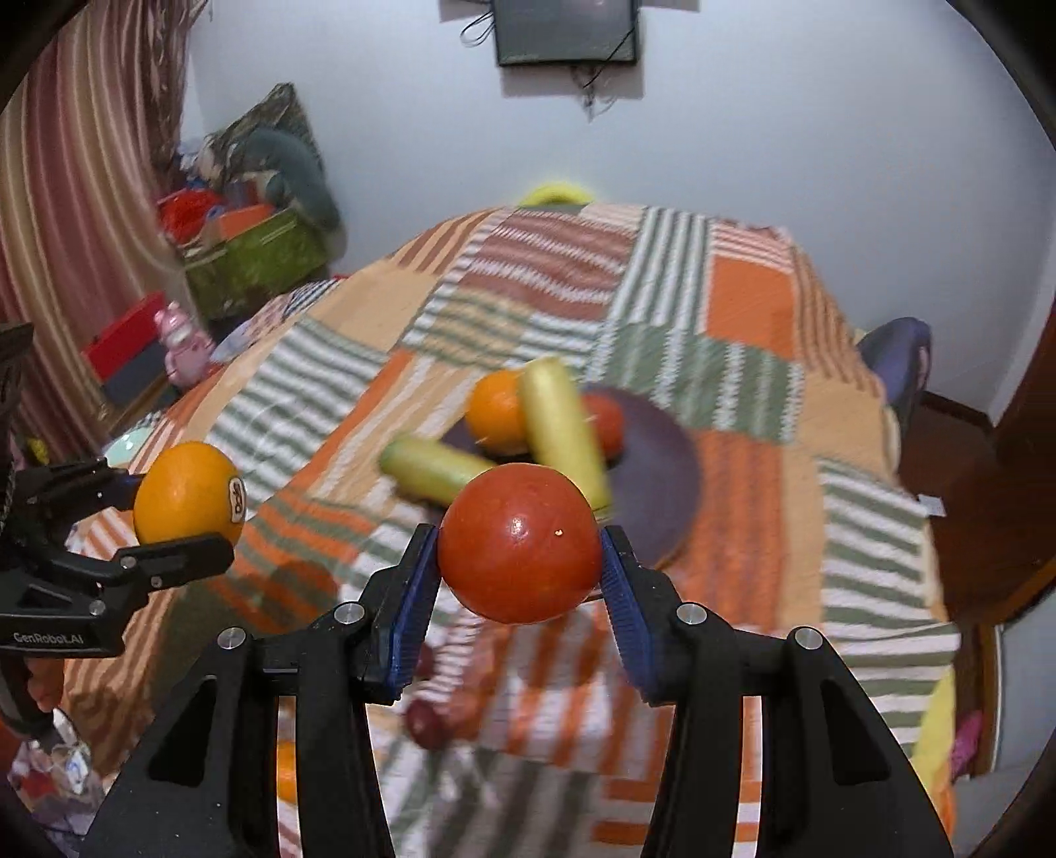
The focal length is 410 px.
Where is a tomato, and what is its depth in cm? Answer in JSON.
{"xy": [520, 543], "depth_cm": 9.9}
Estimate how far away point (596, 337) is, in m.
0.41
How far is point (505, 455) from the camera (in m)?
0.30
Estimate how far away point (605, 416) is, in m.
0.27
